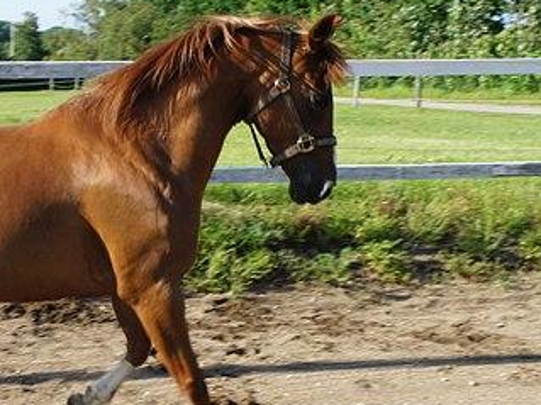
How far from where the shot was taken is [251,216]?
9258 millimetres

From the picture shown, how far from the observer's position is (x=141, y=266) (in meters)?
5.09

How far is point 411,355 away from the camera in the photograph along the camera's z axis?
284 inches

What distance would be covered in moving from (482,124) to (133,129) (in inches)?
680

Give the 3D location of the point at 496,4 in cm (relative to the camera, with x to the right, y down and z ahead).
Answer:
(698, -613, 3480)

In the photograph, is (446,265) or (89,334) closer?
(89,334)

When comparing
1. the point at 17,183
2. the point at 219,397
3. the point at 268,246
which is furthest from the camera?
the point at 268,246

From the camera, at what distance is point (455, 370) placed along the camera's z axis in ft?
22.8

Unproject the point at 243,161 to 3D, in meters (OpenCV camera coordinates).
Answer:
(-0.35, -0.52, 14.19)

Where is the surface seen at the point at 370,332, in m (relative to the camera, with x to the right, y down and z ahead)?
(0.70, 0.91, 7.64)

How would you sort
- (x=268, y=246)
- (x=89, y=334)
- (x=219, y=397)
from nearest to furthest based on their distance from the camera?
1. (x=219, y=397)
2. (x=89, y=334)
3. (x=268, y=246)

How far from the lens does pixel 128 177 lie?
516 cm

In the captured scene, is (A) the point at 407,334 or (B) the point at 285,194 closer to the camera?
(A) the point at 407,334

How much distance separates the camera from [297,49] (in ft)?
17.3

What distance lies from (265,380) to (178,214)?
1814mm

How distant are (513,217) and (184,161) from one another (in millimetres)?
5051

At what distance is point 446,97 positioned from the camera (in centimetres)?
3052

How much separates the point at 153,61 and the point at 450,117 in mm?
19199

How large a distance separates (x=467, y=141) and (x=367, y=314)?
990 cm

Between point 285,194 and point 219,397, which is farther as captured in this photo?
point 285,194

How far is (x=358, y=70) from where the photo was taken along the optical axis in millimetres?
8715

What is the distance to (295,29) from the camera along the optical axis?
545 centimetres

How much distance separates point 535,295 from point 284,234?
81.6 inches
